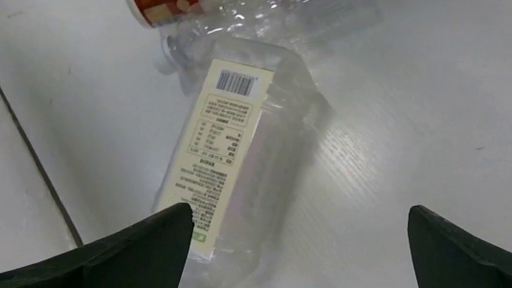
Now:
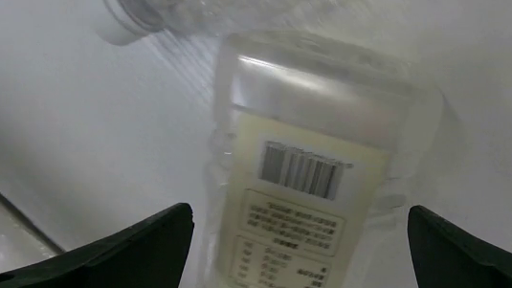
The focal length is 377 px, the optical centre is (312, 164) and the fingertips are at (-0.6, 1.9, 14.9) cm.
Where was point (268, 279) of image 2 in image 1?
[209, 144]
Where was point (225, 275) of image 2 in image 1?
[187, 145]
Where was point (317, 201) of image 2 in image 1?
[240, 97]
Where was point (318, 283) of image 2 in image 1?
[235, 144]
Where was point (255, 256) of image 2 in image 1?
[205, 130]
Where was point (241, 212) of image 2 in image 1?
[203, 106]
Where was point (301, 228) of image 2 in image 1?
[231, 111]
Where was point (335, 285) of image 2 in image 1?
[244, 145]
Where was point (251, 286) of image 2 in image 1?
[199, 150]
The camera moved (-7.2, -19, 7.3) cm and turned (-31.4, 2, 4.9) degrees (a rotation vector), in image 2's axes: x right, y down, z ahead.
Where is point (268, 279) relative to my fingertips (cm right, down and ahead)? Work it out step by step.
In image 1: (209, 144)
Lens distortion: small
Without the rotation = (209, 144) rotated by (31.4, -2, -4.9) degrees = (160, -83)
Disparity in y = -83 − 279 = -362 px
Pixels from centre = -83 − 164 = -247 px
Depth = (focal length × move down − pixels from centre × move ahead) / disparity = (377 × (-19) − (-247) × 7.3) / (-362) = (-7163 − (-1803.1)) / (-362) = -5359.9 / (-362) = 14.8 cm
Right of the camera = (x − centre x) × depth / focal length = (268 − 312) × 14.8 / 377 = -1.7 cm
Down from the camera = (y − centre y) × depth / focal length = (279 − 164) × 14.8 / 377 = 4.5 cm
Offset = (right, down, depth) − fingertips = (-1.7, 4.5, 14.8) − (-0.6, 1.9, 14.9) = (-1.1, 2.6, -0.1) cm
Would the fingertips close on that exact spot? maybe
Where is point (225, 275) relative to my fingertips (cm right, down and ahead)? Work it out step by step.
In image 1: (187, 145)
Lens distortion: small
Without the rotation = (187, 145) rotated by (31.4, -2, -4.9) degrees = (134, -79)
Disparity in y = -79 − 275 = -354 px
Pixels from centre = -79 − 164 = -243 px
Depth = (focal length × move down − pixels from centre × move ahead) / disparity = (377 × (-19) − (-243) × 7.3) / (-354) = (-7163 − (-1773.9)) / (-354) = -5389.1 / (-354) = 15.2 cm
Right of the camera = (x − centre x) × depth / focal length = (225 − 312) × 15.2 / 377 = -3.5 cm
Down from the camera = (y − centre y) × depth / focal length = (275 − 164) × 15.2 / 377 = 4.5 cm
Offset = (right, down, depth) − fingertips = (-3.5, 4.5, 15.2) − (-0.6, 1.9, 14.9) = (-2.9, 2.6, 0.3) cm
Would the fingertips close on that exact spot? no
